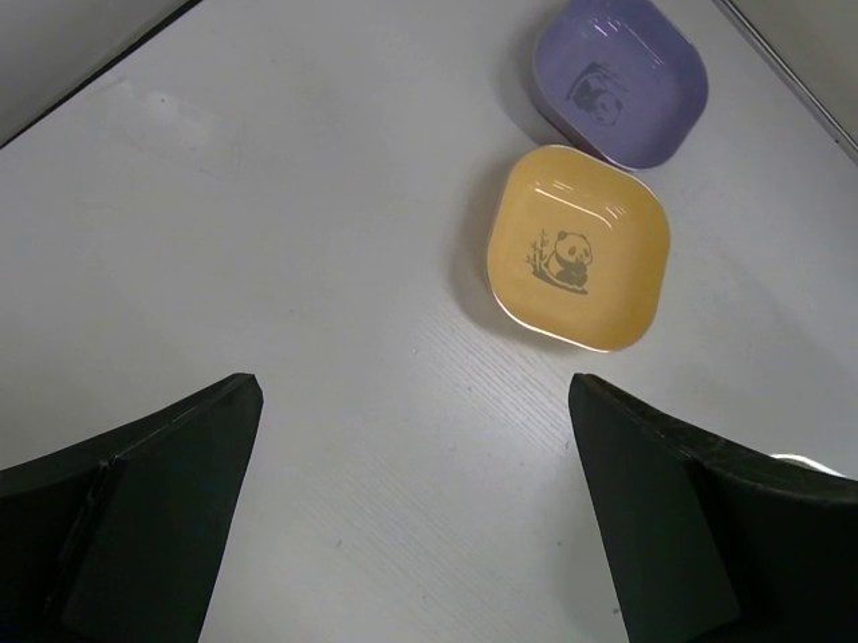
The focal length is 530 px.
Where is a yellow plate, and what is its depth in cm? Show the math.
Pixel: (579, 244)
Edge pixels: (551, 336), (608, 167)
Size in the image = √((608 − 551)² + (336 − 167)²) = 178 px
True size ≈ 13.6 cm
Depth = focal length × true size ÷ size in the image = 530 × 13.6 ÷ 178 = 40.5 cm
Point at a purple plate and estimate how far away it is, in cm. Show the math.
Pixel: (621, 79)
Edge pixels: (553, 23), (687, 134)
Size in the image = √((687 − 553)² + (134 − 23)²) = 174 px
True size ≈ 14.2 cm
Depth = focal length × true size ÷ size in the image = 530 × 14.2 ÷ 174 = 43.3 cm
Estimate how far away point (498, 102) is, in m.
0.415
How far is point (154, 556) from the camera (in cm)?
9.5
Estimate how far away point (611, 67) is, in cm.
44.5
